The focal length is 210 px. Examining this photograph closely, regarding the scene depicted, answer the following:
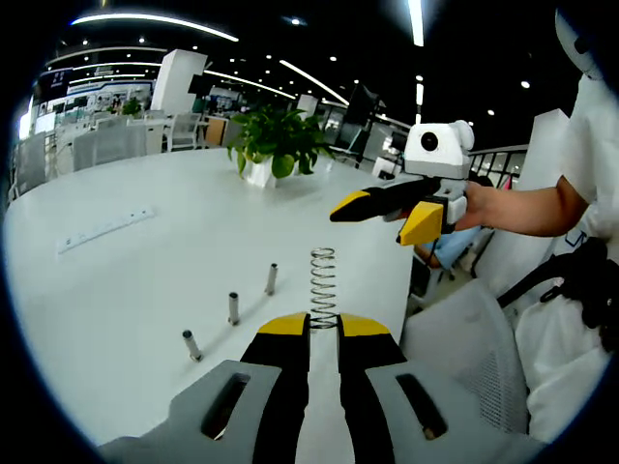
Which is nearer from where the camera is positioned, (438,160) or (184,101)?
(438,160)

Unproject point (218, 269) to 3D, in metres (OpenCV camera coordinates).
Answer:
(-0.175, 0.074, 0.318)

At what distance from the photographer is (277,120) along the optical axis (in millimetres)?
596

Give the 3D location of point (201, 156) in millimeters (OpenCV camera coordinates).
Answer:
(-594, -354, 870)

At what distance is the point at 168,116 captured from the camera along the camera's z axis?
246.3 centimetres

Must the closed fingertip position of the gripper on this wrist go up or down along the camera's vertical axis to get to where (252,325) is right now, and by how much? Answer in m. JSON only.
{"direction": "down", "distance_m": 0.079}

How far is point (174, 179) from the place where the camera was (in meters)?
0.562

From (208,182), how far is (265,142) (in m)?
0.240

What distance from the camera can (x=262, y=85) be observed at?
17.113 feet

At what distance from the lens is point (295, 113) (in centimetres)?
59.9

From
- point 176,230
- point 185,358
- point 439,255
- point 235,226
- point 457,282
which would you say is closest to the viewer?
point 185,358

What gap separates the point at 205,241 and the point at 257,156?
1.262 feet

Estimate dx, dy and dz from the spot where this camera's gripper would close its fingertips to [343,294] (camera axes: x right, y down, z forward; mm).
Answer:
(42, 67, 246)

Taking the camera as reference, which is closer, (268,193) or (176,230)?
(176,230)

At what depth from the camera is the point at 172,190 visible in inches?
19.37

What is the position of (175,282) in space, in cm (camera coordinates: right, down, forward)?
(-22.6, 8.9, 25.6)

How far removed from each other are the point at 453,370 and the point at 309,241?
0.403 m

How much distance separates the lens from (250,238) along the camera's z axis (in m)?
0.426

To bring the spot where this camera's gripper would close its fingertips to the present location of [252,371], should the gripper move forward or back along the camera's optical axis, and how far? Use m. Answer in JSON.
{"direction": "back", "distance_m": 0.062}

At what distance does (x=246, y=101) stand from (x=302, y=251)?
6.610 meters

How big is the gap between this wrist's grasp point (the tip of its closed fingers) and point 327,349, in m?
0.176

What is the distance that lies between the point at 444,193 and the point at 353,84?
5.915 meters

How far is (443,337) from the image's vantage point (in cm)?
23.3

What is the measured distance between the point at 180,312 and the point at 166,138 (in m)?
3.095

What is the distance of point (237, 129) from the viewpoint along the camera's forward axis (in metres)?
4.050

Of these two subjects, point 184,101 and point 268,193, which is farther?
point 184,101

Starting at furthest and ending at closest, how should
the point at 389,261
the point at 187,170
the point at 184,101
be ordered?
1. the point at 184,101
2. the point at 187,170
3. the point at 389,261
